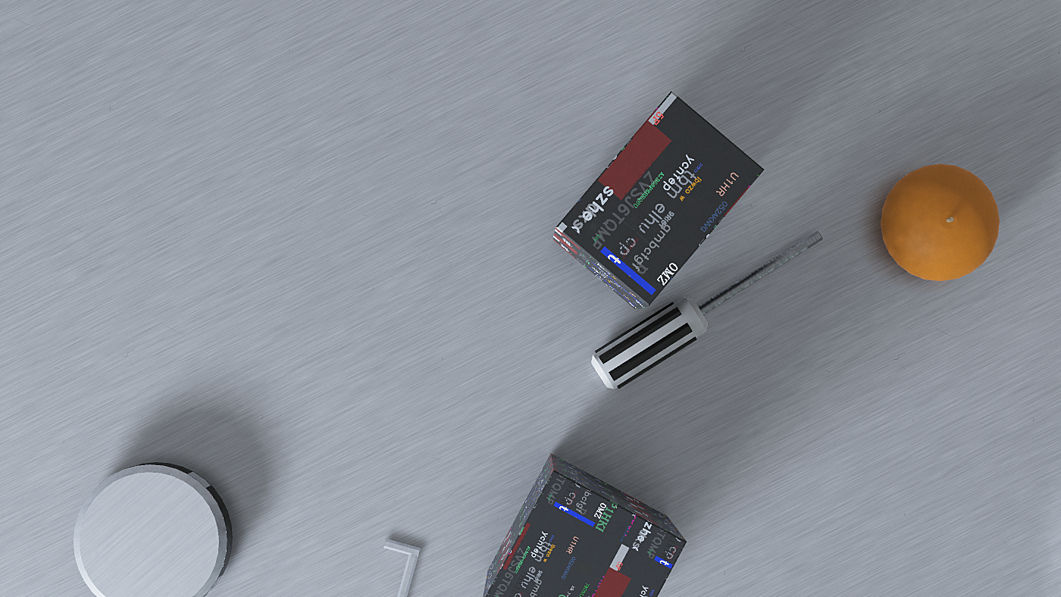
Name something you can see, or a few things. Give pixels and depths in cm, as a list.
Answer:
- box [656,202]: 131.2 cm
- screwdriver [674,327]: 145.5 cm

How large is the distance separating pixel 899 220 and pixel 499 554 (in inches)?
11.19

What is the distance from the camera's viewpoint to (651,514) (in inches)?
54.27

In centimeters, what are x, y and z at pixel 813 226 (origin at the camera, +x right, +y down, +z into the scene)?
(16.0, -4.1, 148.0)

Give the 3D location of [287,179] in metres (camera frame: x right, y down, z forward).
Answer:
(-0.137, -0.068, 1.480)

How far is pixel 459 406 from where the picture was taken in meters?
1.478

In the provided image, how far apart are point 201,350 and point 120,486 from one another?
92mm

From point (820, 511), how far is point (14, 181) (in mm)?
493

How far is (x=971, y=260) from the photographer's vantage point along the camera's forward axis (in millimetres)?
1430

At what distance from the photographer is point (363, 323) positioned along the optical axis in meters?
1.479

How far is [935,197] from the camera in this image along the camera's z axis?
1.422 meters

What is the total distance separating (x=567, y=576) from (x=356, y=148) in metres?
0.316

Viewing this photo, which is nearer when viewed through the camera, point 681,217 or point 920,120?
point 681,217

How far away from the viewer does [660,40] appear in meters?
1.481

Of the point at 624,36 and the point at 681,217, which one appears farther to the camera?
the point at 624,36

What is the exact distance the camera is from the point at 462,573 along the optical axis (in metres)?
1.477

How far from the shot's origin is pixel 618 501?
1.324 metres
